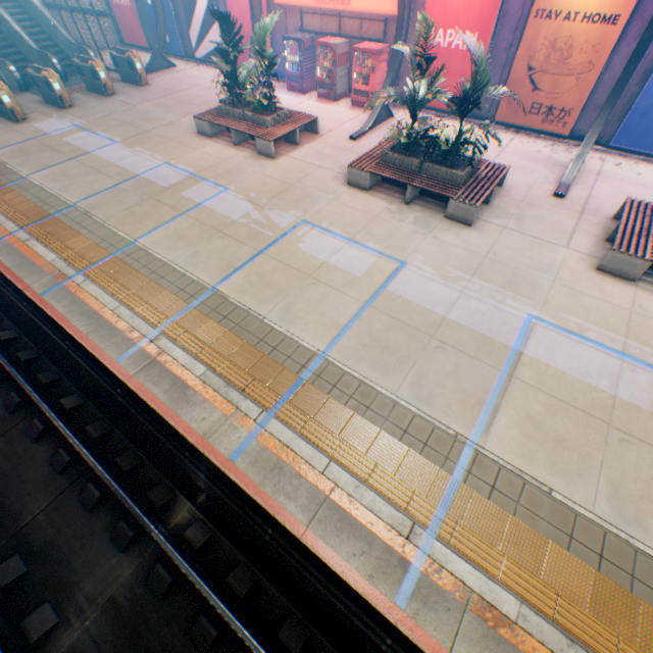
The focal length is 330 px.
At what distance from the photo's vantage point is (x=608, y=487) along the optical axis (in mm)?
4598

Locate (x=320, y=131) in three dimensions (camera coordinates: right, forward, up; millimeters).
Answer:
(-221, 12844, 7686)

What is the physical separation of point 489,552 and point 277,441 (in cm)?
318

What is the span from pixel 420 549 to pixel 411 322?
380 cm

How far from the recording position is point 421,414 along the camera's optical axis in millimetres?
5344

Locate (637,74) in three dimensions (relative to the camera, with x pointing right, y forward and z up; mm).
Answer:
(9374, 9852, 7589)

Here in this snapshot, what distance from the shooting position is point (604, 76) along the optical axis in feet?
33.7

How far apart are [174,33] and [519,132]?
19942mm

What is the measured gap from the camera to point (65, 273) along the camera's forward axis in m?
7.66

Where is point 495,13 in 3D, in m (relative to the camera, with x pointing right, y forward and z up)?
(5.54, 10.71, 10.26)

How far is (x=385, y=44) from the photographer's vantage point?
13219 mm

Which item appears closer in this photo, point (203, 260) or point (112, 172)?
point (203, 260)

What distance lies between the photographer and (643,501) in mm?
4480

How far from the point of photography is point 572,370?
5805 mm

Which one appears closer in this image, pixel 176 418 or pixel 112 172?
pixel 176 418

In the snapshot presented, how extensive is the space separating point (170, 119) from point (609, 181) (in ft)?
53.6

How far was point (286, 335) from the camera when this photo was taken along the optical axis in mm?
6426

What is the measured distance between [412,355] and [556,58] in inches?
463

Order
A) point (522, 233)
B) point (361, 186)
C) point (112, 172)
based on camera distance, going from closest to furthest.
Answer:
point (522, 233) → point (361, 186) → point (112, 172)

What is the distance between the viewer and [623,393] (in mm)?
5516

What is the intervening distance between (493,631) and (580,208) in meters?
10.1

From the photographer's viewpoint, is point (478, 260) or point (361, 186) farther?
point (361, 186)

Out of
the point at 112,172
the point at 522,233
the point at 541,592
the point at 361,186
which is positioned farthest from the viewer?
the point at 112,172
